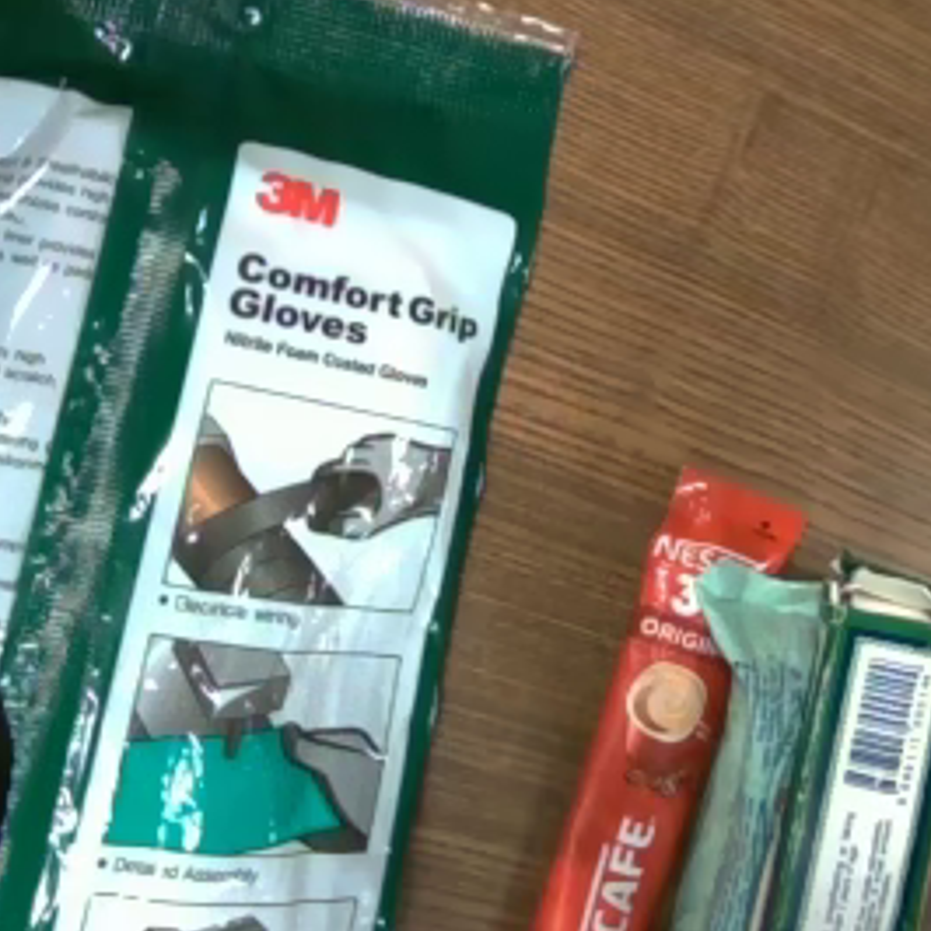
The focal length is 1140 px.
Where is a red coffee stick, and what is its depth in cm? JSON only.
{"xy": [726, 523], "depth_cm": 25.5}
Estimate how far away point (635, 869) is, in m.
0.247
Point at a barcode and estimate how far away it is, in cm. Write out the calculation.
Location: (890, 677)
Opposite edges: (870, 787), (895, 664)
Size in the image = sqrt((895 - 870)^2 + (787 - 664)^2) = 126 px
Real size: about 2.2 cm
Distance = focal length * real size / size in the image = 1140 * 2.2 / 126 = 19.9 cm
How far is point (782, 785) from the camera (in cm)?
20.9
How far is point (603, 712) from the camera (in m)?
0.250
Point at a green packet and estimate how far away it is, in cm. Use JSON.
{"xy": [152, 239], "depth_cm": 21.2}
